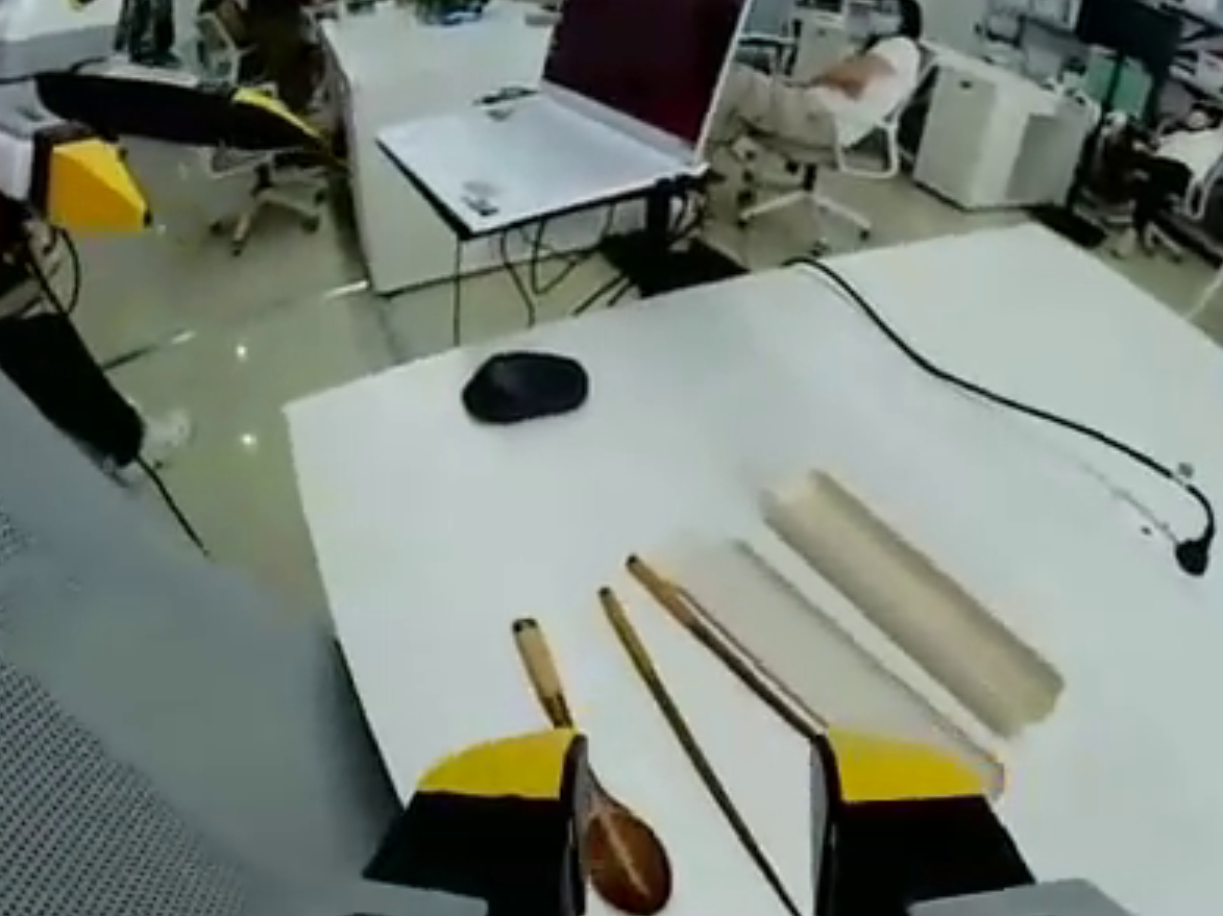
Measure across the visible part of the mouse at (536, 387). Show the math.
Physical size ≈ 9.7 cm
Edges: (464, 387), (586, 387)
Size in pixels = 586 - 464 = 122 px
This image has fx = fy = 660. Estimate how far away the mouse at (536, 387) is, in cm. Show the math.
Depth = focal length · physical size / size in pixels = 660 · 9.7 / 122 = 52.5 cm
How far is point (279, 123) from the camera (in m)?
0.24
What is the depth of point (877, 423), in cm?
55.2
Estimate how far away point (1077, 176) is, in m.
3.72
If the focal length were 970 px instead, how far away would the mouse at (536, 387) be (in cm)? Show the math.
Depth = focal length · physical size / size in pixels = 970 · 9.7 / 122 = 77.1 cm
